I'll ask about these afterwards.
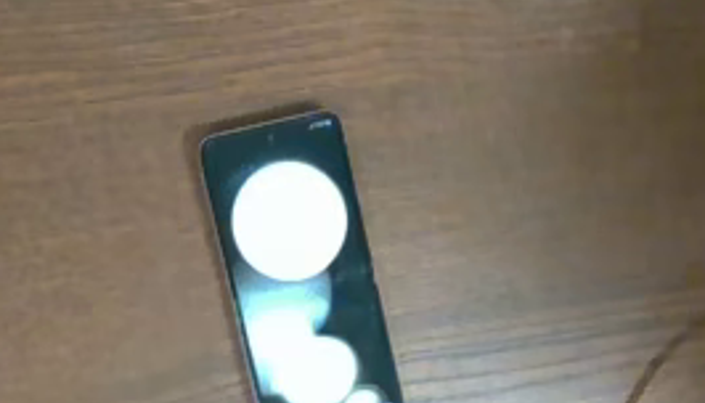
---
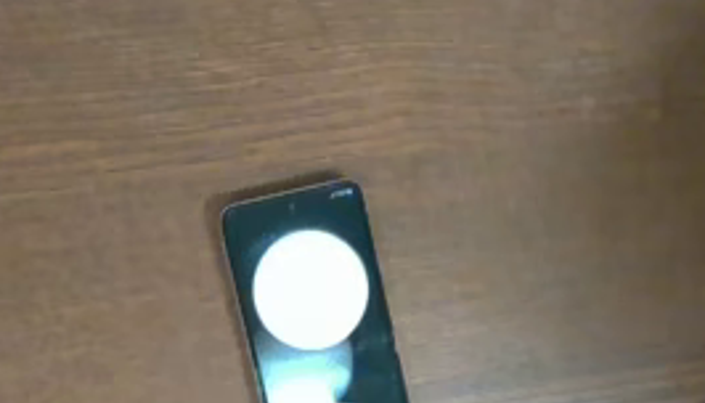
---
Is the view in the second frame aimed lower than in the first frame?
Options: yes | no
no
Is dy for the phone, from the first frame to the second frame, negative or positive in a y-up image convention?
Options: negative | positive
negative
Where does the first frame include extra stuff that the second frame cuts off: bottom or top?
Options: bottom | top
bottom
